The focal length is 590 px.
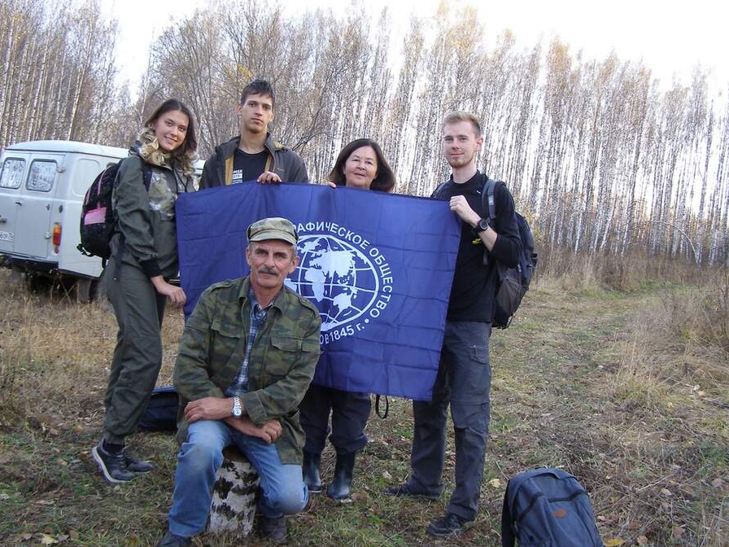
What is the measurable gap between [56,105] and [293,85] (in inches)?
565

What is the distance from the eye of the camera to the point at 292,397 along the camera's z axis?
3207 millimetres

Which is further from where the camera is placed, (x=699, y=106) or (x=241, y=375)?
(x=699, y=106)

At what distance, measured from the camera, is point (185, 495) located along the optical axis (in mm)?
2970

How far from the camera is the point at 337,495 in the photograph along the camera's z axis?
394 cm

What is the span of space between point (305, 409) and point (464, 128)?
207cm

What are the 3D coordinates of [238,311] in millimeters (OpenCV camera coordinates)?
(-702, 211, 3283)

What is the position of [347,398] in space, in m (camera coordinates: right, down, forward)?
(-0.11, 0.83, 3.91)

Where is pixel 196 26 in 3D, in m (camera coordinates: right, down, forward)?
(-5.43, -7.97, 18.94)

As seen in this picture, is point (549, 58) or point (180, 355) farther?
point (549, 58)

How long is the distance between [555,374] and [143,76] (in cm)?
3461

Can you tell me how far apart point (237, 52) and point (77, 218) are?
9.34 m

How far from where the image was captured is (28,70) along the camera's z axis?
24.0m

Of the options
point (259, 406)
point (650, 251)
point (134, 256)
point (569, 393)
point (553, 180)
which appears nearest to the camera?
point (259, 406)

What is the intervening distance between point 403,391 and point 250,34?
15.3m

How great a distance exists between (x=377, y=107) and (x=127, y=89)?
693 inches

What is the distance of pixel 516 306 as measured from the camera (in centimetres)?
374

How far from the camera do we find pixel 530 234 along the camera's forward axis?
12.5 ft

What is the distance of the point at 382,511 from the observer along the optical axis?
152 inches

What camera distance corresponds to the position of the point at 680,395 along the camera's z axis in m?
6.09

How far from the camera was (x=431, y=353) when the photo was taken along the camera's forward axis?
3769mm

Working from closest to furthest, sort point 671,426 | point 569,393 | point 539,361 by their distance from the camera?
point 671,426
point 569,393
point 539,361

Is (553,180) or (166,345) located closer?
(166,345)
